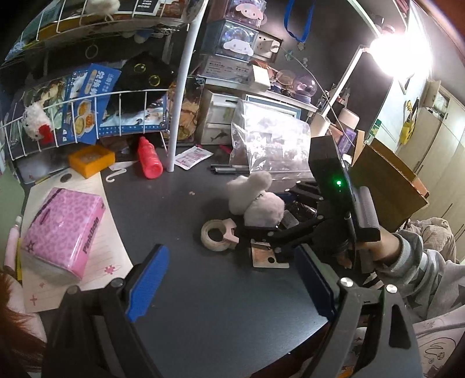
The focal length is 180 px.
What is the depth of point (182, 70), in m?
0.18
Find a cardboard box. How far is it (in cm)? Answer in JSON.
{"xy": [378, 169], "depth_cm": 21.2}
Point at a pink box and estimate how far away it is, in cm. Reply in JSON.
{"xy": [80, 214], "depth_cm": 15.2}
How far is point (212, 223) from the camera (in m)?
0.23
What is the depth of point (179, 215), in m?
0.24
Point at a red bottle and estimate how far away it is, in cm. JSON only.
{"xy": [152, 167], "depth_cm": 25.9}
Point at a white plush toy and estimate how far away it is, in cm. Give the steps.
Location: (262, 209)
Edge pixels: (252, 173), (259, 226)
Apparent size = sqrt((259 - 252)^2 + (226 - 173)^2) = 53 px
Physical size ≈ 7.0 cm
Distance from the camera = focal length * physical size / apparent size = 180 * 7.0 / 53 = 23.8 cm
